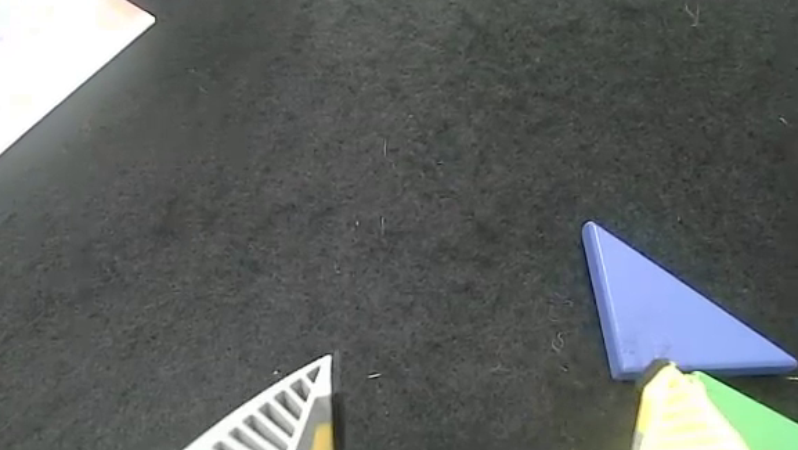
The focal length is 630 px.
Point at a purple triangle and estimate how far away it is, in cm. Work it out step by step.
Pixel: (663, 313)
Edges: (633, 379), (694, 289)
Size in pixels = sqrt((694 - 633)^2 + (379 - 289)^2) = 109 px
Real size ≈ 3.1 cm
Depth = focal length * real size / size in pixels = 630 * 3.1 / 109 = 17.9 cm
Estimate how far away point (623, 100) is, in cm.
21.7
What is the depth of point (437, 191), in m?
0.201
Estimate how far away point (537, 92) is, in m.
0.219
